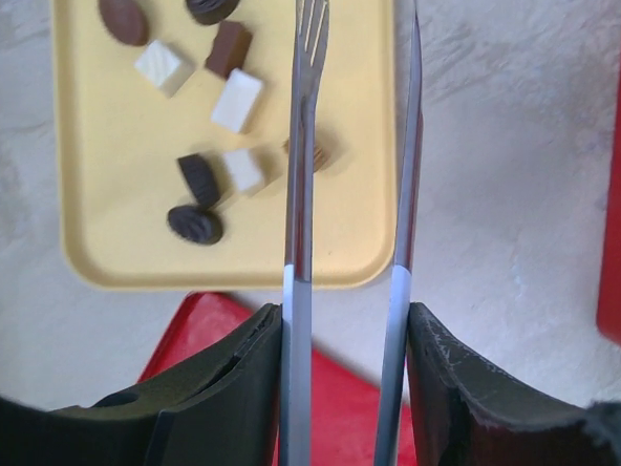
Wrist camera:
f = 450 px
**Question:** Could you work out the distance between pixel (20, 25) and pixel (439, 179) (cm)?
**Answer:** 30.3cm

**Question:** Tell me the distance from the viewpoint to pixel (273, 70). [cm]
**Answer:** 30.1cm

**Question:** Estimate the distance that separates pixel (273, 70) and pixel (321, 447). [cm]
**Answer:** 25.2cm

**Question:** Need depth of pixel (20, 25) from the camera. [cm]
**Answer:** 33.4cm

